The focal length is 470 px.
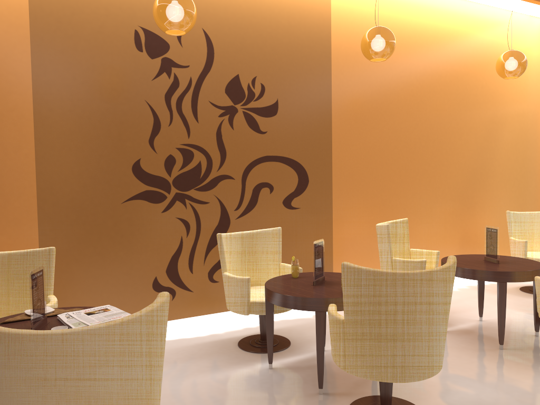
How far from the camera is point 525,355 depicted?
3.87 metres

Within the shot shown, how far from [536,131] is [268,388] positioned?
20.3 ft

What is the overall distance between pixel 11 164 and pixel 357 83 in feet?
12.4

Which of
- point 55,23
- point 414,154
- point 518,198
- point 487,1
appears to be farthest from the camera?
point 518,198

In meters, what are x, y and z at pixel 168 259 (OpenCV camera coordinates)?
(-0.99, 0.56, 4.58)

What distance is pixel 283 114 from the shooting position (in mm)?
5126

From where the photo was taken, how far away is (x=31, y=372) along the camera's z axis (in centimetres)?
159

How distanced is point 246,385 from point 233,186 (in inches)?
83.6

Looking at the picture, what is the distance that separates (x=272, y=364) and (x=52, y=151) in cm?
260

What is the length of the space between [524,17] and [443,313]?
6202 mm

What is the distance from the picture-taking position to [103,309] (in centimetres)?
284

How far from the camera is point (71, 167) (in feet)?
13.6

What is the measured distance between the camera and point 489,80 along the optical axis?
6.67m

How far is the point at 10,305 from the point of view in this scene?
3417 millimetres

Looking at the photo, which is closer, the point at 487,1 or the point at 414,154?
the point at 414,154

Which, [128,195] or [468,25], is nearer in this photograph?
[128,195]

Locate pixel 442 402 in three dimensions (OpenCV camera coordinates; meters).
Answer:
(1.14, 1.32, 3.09)

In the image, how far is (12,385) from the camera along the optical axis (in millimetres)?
1601

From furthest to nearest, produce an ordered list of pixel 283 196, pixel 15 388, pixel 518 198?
pixel 518 198, pixel 283 196, pixel 15 388

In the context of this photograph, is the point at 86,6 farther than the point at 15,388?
Yes

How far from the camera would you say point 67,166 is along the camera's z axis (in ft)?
13.5

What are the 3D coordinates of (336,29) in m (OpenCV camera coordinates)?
(0.76, -2.00, 5.40)

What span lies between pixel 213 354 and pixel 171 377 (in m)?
0.53
